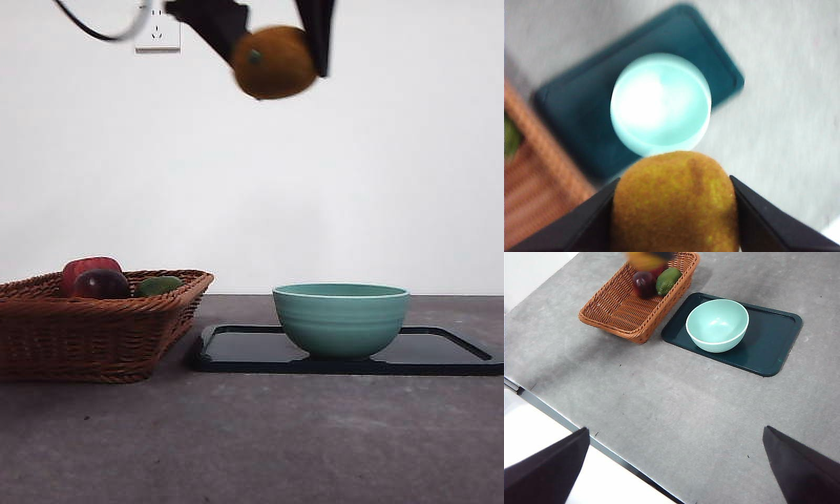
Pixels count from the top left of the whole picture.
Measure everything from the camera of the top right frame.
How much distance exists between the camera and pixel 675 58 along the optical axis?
0.351 metres

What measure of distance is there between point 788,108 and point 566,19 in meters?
0.351

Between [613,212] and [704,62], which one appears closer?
[613,212]

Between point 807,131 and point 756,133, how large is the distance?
8.2cm

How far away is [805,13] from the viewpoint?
1.248 feet

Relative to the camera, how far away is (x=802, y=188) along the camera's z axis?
0.367 m

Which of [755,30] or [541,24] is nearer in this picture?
[541,24]

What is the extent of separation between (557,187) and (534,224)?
5.6 centimetres

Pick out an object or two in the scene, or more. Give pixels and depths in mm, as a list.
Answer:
- mint-green bowl (660,102): 344 mm
- golden oval fruit (672,194): 87 mm

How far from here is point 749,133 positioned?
14.20 inches

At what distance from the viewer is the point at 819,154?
37.2 centimetres

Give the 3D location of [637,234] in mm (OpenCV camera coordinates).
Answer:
(-13, 38, 85)

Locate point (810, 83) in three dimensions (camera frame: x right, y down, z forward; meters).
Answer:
(0.210, -0.067, 0.375)

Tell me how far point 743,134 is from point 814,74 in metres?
0.149

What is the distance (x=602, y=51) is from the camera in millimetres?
338

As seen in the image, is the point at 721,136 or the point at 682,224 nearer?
the point at 682,224

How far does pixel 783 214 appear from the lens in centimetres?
8.5

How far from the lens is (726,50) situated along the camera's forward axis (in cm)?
36.1
